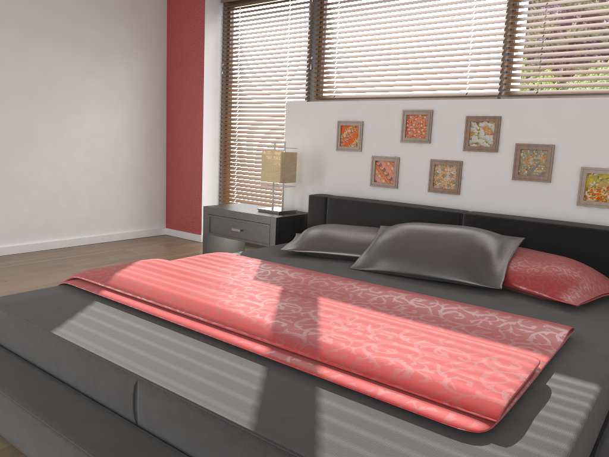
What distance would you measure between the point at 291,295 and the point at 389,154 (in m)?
1.74

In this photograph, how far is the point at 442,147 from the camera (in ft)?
10.4

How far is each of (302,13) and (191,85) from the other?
119 cm

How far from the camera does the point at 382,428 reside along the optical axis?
44.4 inches

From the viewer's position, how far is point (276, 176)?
358 cm

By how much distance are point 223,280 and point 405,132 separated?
1745 mm

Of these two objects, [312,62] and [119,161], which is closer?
[312,62]

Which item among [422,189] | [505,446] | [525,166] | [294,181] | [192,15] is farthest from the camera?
[192,15]

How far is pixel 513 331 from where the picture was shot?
169cm

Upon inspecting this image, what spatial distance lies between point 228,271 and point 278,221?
3.84 feet

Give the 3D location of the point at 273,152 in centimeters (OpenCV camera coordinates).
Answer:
(-21, -51, 358)

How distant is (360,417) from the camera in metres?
1.17

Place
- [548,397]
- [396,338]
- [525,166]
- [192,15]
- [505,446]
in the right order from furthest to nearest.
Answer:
[192,15]
[525,166]
[396,338]
[548,397]
[505,446]

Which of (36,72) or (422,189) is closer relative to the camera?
(422,189)

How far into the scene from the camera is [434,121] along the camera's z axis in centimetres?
318

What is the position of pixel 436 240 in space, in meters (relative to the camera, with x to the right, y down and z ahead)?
(0.61, 0.06, 2.45)

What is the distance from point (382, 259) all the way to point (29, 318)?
4.93 ft

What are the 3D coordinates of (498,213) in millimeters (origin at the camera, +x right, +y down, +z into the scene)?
(1100, -86, 2998)

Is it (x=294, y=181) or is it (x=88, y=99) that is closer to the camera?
(x=294, y=181)

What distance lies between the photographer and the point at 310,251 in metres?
2.77

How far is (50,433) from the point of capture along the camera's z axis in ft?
4.24

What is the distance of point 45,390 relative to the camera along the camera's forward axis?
58.0 inches

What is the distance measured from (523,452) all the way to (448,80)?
2820 mm
